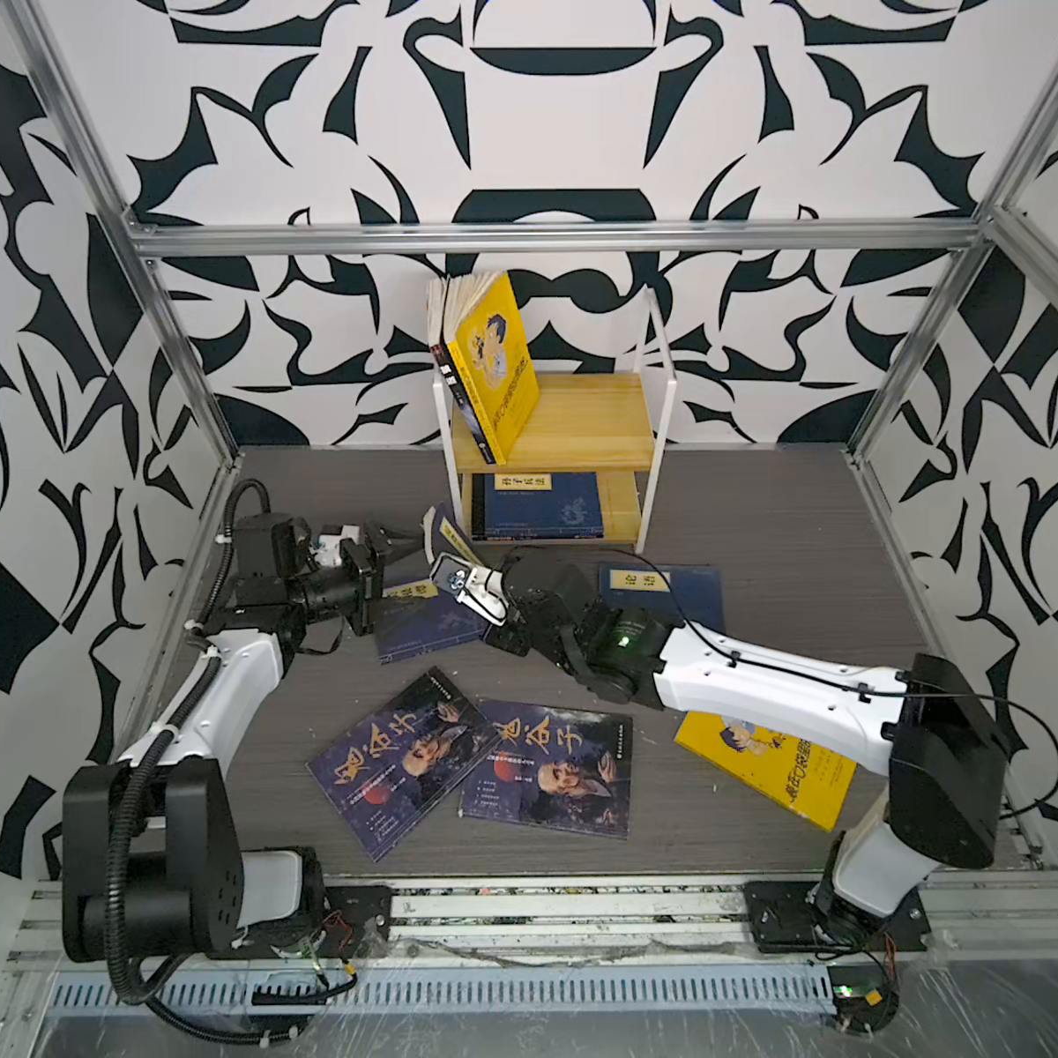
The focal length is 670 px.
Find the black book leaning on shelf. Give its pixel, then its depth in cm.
(443, 352), 78.4 cm
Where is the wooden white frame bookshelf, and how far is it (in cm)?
(584, 463), 94.2 cm
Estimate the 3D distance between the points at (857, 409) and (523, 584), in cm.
91.9
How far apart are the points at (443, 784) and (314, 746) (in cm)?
19.2
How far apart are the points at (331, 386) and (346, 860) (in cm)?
75.6
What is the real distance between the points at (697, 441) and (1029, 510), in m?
0.54
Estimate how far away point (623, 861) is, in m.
0.80
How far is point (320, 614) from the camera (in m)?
0.73
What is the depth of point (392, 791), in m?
0.83
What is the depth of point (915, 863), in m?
0.54
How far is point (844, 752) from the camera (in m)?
0.48
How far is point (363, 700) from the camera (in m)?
0.93
